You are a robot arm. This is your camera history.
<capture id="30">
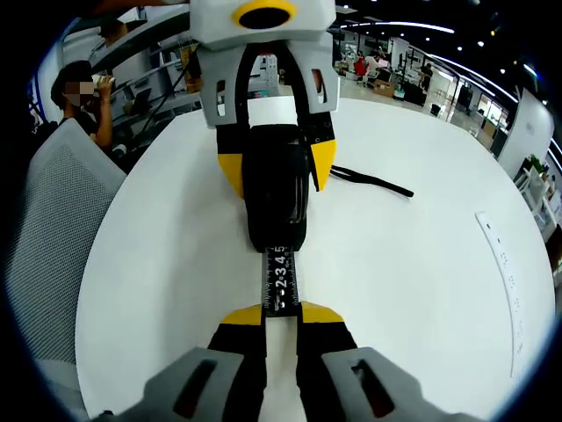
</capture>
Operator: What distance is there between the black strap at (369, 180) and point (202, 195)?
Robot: 0.196 metres
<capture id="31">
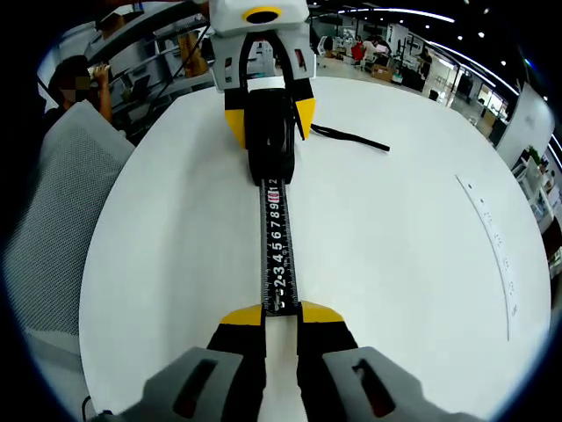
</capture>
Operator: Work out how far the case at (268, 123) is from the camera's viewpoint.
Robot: 0.146 metres
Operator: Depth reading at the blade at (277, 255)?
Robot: 0.136 metres
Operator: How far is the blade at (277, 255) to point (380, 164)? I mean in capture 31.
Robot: 0.175 metres
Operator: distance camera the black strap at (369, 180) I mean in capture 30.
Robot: 0.201 metres
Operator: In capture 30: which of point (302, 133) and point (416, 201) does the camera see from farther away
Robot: point (416, 201)
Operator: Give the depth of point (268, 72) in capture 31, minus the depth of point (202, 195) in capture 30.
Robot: 0.545 metres
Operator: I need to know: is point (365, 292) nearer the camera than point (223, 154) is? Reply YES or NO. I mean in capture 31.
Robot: YES
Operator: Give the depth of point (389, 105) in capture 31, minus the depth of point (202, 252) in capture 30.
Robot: 0.179 metres
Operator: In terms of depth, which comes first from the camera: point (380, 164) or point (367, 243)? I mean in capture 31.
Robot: point (367, 243)
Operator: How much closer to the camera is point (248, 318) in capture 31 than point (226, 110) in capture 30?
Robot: 0.029 metres
